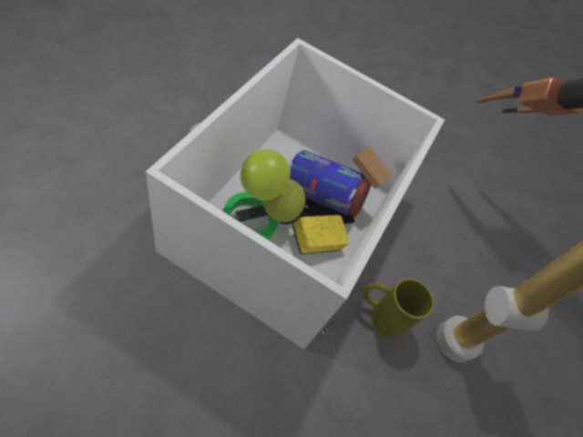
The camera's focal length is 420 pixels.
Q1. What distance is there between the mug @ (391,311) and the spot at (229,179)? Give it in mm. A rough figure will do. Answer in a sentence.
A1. I'd say 393 mm.

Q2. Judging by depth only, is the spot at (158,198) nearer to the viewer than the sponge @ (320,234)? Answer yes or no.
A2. yes

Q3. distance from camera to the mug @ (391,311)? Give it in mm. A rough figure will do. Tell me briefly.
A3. Somewhere near 671 mm.

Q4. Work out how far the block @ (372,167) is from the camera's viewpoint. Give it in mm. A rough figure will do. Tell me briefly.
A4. 755 mm or so.

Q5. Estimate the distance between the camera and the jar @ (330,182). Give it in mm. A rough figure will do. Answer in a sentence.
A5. I'd say 765 mm.

